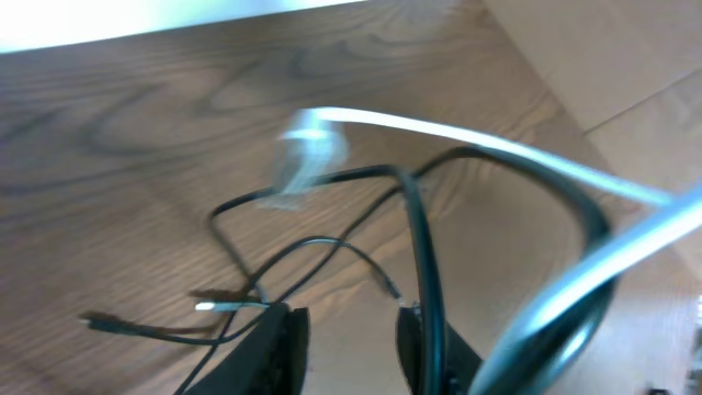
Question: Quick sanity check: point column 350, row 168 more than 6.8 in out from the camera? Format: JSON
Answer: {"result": true}

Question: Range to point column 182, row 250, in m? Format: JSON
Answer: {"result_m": 0.310}

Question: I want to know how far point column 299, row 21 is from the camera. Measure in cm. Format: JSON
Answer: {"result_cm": 49.5}

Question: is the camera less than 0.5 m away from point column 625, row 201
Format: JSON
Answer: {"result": false}

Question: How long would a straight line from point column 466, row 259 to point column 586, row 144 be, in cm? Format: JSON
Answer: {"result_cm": 48.3}

